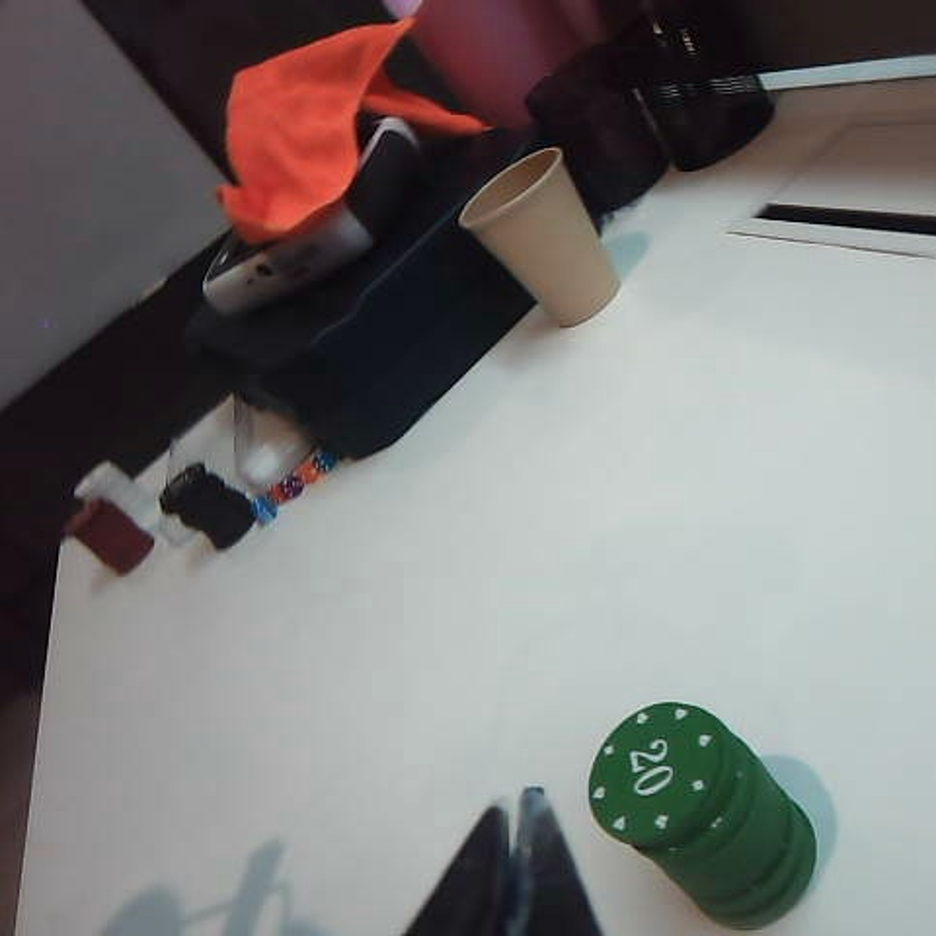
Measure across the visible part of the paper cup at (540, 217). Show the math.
Physical size ≈ 10.8 cm
Opposite edges: (497, 174), (616, 295)
Size in the image = √((616 - 497)² + (295 - 174)²) = 170 px
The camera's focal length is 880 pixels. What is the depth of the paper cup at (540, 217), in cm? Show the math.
Depth = focal length × physical size / size in the image = 880 × 10.8 / 170 = 55.9 cm
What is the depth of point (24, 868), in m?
0.480
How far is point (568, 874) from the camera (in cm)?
8.3
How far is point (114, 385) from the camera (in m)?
2.083
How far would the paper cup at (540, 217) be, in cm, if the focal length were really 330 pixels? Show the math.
Depth = focal length × physical size / size in the image = 330 × 10.8 / 170 = 21.0 cm
